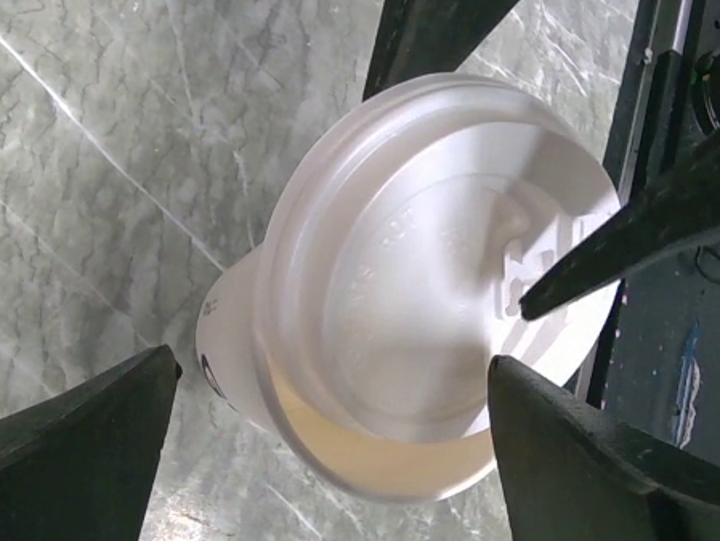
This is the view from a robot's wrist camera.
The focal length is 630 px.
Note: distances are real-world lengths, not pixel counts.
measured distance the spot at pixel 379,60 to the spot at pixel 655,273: 0.300m
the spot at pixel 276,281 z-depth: 0.120m
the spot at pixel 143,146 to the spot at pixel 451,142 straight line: 0.159m
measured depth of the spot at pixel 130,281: 0.232m
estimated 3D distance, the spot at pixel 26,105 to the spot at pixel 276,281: 0.158m
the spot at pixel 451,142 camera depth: 0.120m
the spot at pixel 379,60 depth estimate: 0.127m
